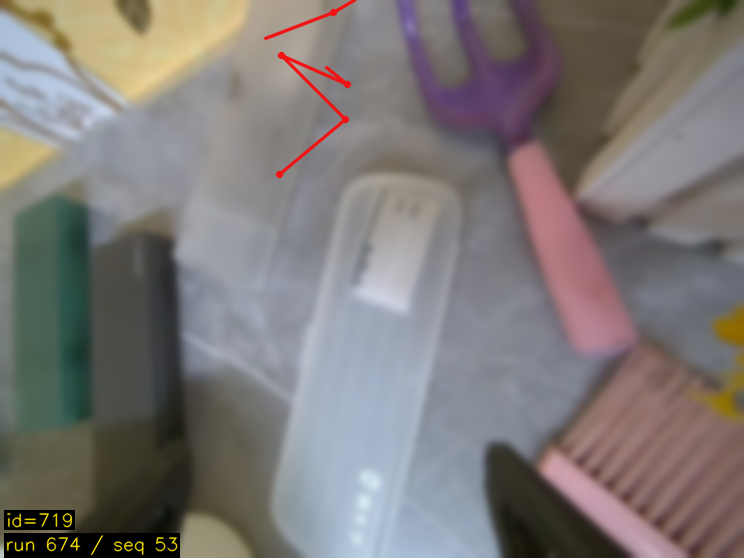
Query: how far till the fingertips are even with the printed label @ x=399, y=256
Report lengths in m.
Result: Approx. 0.122 m.
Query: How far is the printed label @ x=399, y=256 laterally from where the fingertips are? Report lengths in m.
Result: Right by 0.045 m.
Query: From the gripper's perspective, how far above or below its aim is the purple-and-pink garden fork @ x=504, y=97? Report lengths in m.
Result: Up by 0.095 m.
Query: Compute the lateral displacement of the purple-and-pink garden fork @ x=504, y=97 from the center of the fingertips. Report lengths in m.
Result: Right by 0.100 m.
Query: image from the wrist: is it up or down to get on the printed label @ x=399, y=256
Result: Up.
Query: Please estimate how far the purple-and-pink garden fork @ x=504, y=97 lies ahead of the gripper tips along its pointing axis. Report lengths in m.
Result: Approx. 0.142 m.
